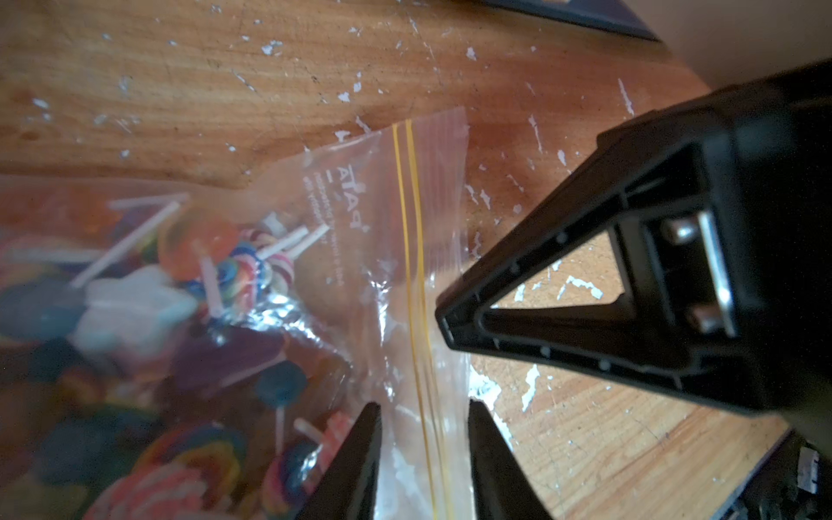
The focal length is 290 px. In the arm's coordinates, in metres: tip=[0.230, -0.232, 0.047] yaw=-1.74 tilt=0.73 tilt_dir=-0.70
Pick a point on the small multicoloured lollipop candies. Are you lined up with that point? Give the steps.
Small multicoloured lollipop candies: pixel (243, 269)
Spot straight below the gripper: (388, 387)
Gap right in the picture ≈ -0.056 m
Gap up in the picture ≈ 0.044 m
Picture right, in the arm's axes = (cos(yaw), sin(yaw)) = (cos(-1.74), sin(-1.74)) = (-0.168, -0.986)
Picture up, in the arm's axes = (-sin(yaw), cos(yaw)) = (0.986, -0.168)
Move = gap right · picture right + gap up · picture up = -0.056 · (-0.168, -0.986) + 0.044 · (0.986, -0.168) = (0.053, 0.048) m
Target = tip + move = (0.230, -0.232) + (0.053, 0.048) = (0.283, -0.184) m
Distance to move = √(0.053² + 0.048²) = 0.072 m
Lined up (within 0.02 m)? 0.072 ≥ 0.02, so no
